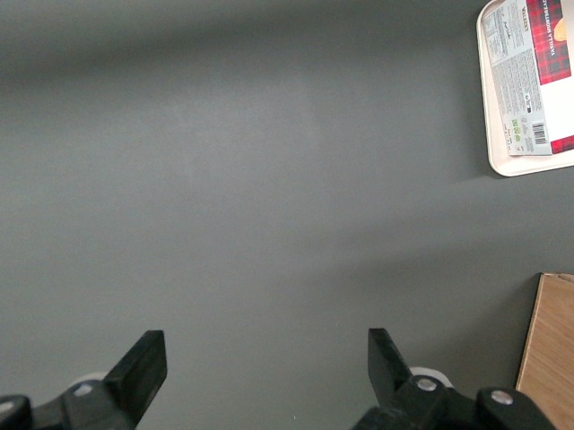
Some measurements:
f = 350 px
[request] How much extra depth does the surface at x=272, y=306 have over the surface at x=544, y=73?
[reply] Roughly 16.6 centimeters.
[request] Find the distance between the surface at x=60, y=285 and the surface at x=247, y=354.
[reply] Roughly 34.3 centimeters.
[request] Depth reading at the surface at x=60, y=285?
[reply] Roughly 59.3 centimeters.
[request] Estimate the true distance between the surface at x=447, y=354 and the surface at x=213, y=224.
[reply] Roughly 45.4 centimeters.
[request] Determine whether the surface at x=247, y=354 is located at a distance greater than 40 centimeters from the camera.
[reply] Yes.
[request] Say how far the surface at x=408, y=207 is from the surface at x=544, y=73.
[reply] Roughly 23.9 centimeters.
